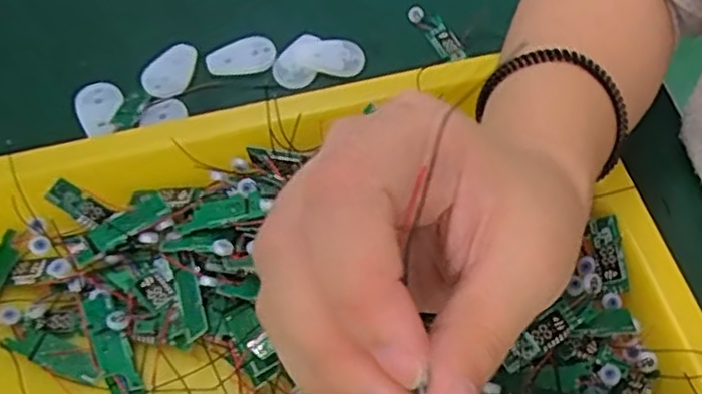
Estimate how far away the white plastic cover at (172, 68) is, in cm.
36.4
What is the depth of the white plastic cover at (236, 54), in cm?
36.9
